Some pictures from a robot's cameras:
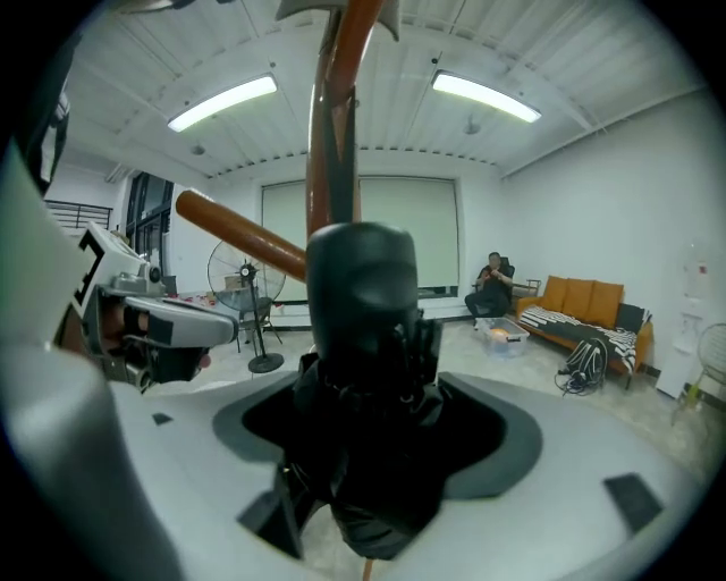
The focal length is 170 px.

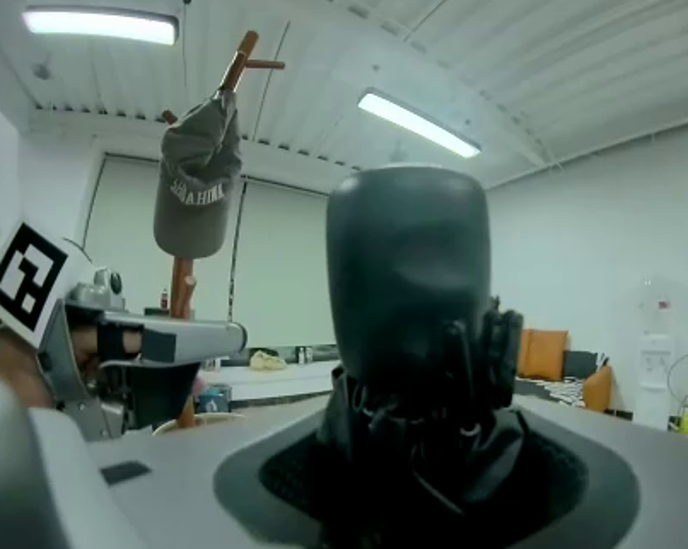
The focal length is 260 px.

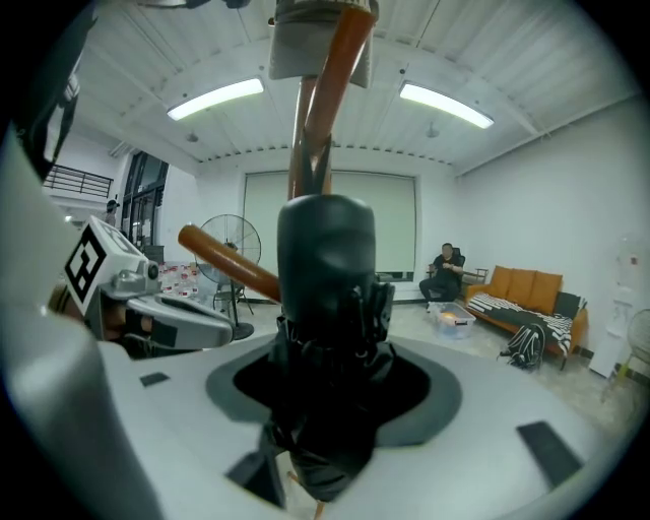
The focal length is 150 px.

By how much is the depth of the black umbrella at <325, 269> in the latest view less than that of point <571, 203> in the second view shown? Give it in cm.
191 cm
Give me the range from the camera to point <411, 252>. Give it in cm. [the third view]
300 cm
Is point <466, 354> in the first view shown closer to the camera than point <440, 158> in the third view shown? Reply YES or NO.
YES
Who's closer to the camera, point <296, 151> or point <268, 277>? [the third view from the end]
point <268, 277>
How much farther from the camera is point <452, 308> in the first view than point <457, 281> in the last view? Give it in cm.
63 cm
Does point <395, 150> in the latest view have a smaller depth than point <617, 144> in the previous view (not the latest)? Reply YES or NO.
NO
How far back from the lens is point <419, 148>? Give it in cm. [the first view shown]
232 cm
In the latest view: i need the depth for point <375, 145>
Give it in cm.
241 cm
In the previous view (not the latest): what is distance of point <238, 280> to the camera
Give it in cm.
308 cm
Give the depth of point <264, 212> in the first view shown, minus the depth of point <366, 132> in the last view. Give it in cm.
58 cm
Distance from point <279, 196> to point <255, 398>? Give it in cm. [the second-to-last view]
239 cm
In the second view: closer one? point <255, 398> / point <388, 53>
point <388, 53>
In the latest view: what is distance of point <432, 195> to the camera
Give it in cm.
270 cm
